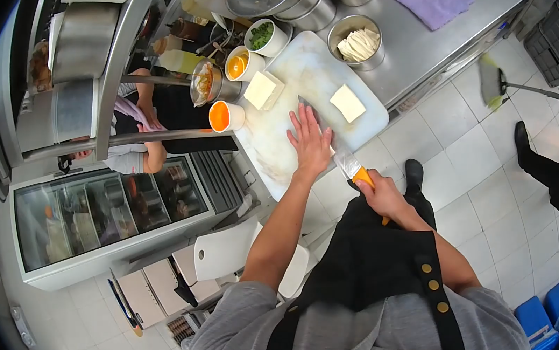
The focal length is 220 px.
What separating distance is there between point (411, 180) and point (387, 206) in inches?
32.35

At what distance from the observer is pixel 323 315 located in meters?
0.216

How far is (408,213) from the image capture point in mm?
373

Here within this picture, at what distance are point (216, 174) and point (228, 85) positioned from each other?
1059 millimetres

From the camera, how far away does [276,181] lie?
61.8cm

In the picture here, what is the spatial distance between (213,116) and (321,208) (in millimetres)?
1134

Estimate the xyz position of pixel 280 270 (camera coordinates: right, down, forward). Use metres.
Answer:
(-0.001, 0.178, 0.380)

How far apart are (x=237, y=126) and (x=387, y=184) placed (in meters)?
0.475

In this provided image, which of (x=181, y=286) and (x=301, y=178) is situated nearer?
(x=301, y=178)

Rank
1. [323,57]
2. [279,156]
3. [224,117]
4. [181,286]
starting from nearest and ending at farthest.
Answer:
[323,57]
[279,156]
[224,117]
[181,286]

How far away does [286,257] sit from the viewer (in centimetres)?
39.6

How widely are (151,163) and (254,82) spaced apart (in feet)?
1.996

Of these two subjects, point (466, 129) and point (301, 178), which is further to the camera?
point (466, 129)

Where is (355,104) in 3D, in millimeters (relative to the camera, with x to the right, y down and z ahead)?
(166, -157, 444)

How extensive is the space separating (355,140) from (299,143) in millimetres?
138

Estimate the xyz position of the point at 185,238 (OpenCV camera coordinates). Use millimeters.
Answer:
(-858, 563, 1768)

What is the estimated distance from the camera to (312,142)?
0.493m

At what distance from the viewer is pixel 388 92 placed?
1.446 ft

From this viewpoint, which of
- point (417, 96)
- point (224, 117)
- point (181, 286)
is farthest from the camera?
point (181, 286)

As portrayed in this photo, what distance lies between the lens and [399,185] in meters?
1.157

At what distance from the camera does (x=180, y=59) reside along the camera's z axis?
22.58 inches

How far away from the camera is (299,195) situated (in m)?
0.453

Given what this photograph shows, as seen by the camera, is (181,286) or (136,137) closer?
(136,137)
